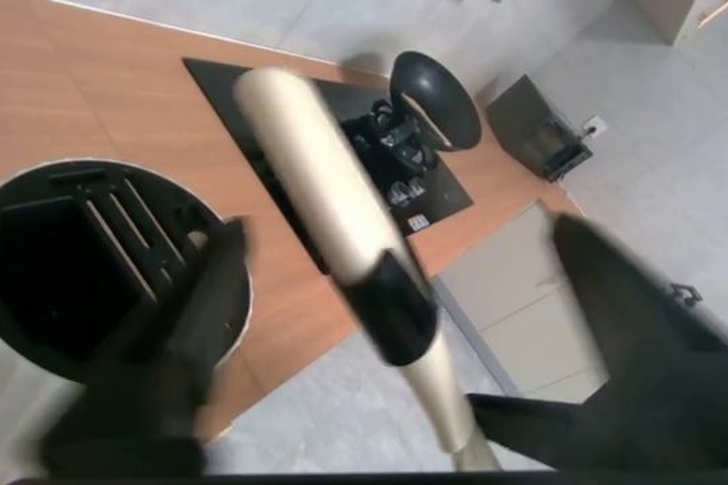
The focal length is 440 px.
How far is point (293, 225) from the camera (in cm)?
65.0
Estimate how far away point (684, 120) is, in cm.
151.4
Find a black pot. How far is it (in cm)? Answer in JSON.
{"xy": [432, 100], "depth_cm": 104.1}
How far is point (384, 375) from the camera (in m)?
1.809
